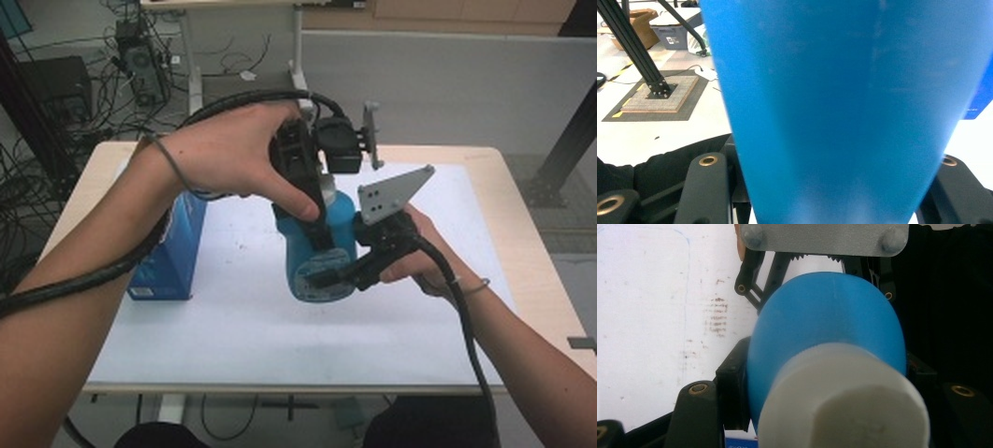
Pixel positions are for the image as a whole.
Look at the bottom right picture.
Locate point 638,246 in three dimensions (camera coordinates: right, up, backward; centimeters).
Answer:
(-28.7, 16.4, -36.8)

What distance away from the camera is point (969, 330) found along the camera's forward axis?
0.373 metres

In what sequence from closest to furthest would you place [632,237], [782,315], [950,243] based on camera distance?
[782,315] → [632,237] → [950,243]

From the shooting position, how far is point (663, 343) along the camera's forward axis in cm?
37.9

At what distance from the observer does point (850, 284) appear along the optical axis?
0.087m

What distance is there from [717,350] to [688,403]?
0.333 m

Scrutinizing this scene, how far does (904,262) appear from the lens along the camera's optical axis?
0.452m

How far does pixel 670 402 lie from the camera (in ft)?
1.271

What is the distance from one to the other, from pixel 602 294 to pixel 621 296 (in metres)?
0.036

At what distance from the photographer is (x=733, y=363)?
0.083 metres

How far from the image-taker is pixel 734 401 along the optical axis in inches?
3.10

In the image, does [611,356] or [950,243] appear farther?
[950,243]

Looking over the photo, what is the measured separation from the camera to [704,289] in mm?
372

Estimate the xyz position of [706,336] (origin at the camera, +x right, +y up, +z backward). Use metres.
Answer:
(-0.167, 0.000, -0.378)

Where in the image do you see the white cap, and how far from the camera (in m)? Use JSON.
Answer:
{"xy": [844, 401], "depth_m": 0.053}

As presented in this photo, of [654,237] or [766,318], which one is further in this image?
[654,237]

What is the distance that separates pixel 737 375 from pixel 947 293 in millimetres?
459

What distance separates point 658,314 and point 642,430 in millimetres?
381
